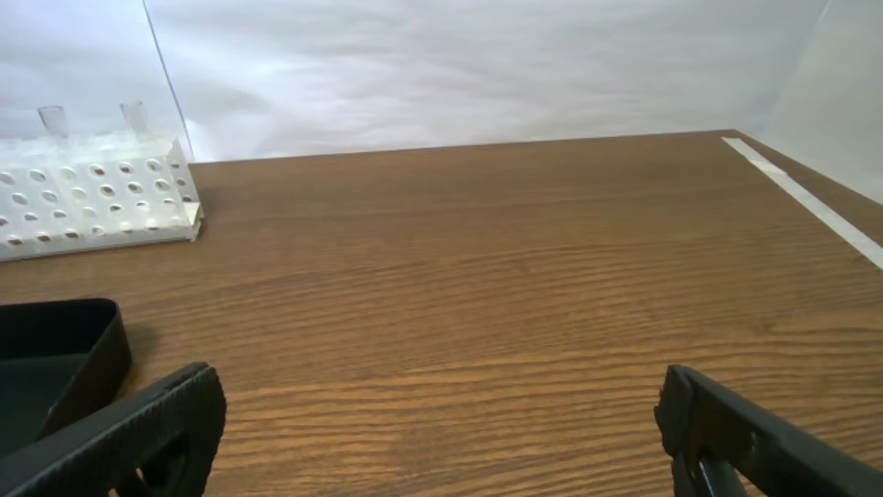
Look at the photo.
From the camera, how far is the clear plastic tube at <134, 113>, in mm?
About 521 millimetres from the camera.
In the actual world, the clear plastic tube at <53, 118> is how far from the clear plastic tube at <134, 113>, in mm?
Straight line: 91 millimetres.
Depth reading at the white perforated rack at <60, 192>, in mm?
381 millimetres from the camera.
